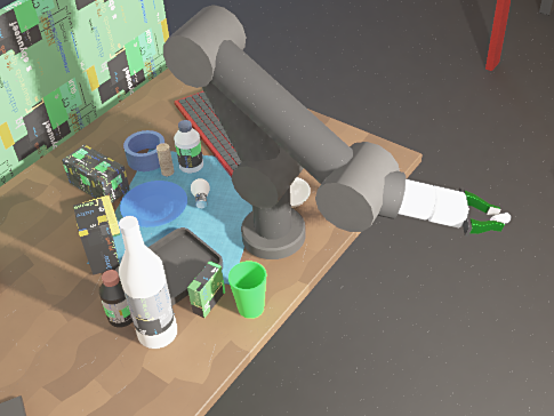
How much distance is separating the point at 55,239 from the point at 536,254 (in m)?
1.59

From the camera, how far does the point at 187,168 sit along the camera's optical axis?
5.747ft

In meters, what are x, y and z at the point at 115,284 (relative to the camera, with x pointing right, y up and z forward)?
(-0.298, -0.140, 1.390)

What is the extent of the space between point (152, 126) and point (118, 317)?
0.63m

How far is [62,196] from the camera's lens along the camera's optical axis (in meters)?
1.73

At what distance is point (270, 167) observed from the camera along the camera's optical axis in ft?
4.61

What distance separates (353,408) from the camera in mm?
2099

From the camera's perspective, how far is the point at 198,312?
1456mm

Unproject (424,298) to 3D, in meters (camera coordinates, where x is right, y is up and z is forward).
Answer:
(0.471, -0.290, 2.359)

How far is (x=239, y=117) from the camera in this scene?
4.466ft

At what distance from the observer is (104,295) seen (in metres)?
1.40

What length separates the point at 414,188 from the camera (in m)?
1.21

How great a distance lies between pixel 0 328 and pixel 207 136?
65.6cm

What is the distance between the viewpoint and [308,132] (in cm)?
122.3

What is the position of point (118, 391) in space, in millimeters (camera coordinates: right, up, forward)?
(-285, -329, 1354)

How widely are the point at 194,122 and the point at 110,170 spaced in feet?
0.97
